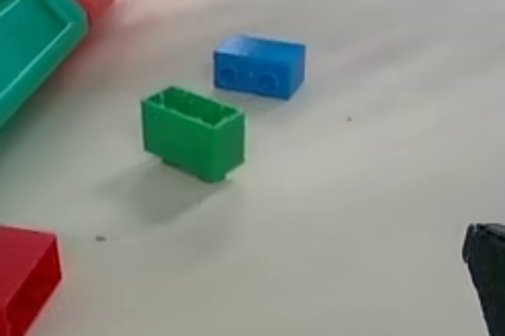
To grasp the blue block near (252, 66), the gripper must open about 2.2 cm.
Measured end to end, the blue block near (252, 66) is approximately 3.4 cm.
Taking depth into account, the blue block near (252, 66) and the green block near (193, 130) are 6.5 cm apart.
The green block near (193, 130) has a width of 2.5 cm.
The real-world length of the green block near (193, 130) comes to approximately 3.7 cm.
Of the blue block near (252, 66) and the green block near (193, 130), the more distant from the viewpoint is the blue block.
